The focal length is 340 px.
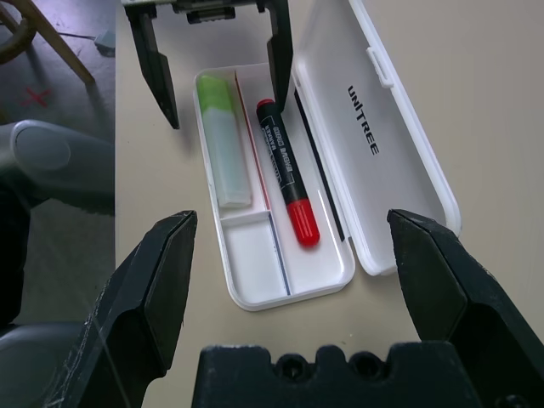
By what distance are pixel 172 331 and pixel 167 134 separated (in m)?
0.201

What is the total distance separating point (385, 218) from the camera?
0.201 meters

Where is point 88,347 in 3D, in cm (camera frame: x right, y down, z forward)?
(-3.6, 2.9, 6.8)

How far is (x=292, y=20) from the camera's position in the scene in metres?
0.320

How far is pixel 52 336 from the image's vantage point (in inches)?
12.78

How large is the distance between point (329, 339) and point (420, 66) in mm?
257

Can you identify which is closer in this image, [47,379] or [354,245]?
[354,245]

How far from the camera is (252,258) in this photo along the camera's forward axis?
9.12 inches

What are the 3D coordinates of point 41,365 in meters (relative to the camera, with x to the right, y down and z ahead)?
(-0.207, 0.149, 0.305)

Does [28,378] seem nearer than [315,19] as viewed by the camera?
No

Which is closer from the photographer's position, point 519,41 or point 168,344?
point 168,344

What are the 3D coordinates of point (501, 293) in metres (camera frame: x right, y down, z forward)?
(0.054, 0.021, 0.076)

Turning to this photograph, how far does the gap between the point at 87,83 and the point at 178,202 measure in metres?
1.109

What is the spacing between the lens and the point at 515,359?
0.066 metres

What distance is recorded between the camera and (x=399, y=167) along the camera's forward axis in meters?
0.184

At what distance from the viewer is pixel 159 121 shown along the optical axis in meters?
0.270

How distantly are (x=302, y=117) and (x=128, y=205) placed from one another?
0.498 ft

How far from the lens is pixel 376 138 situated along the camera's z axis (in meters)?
0.201

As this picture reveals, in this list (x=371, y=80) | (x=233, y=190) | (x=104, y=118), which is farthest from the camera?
(x=104, y=118)

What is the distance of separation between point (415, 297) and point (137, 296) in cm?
7.8

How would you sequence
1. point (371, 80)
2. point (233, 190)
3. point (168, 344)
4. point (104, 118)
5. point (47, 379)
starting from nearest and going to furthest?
point (168, 344), point (371, 80), point (233, 190), point (47, 379), point (104, 118)

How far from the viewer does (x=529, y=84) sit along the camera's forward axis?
310 millimetres

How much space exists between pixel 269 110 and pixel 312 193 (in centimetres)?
7.4
